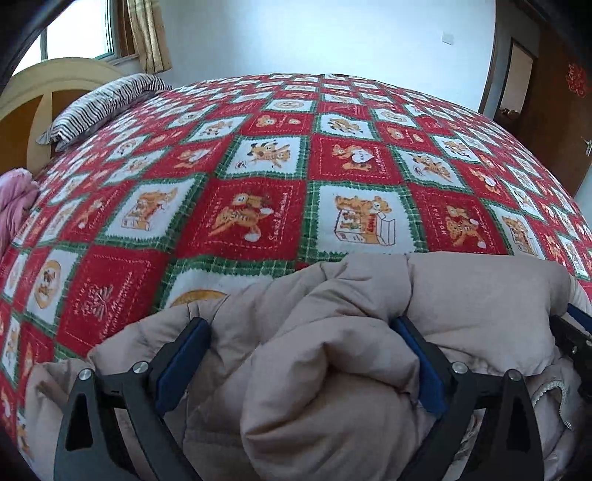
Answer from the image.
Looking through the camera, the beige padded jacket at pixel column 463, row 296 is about 98 millimetres away.
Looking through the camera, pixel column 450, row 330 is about 94 millimetres away.
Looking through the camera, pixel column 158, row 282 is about 133 millimetres away.
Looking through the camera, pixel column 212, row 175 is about 204 millimetres away.
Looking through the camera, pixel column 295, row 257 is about 150 millimetres away.
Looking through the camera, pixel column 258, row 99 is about 382 millimetres away.
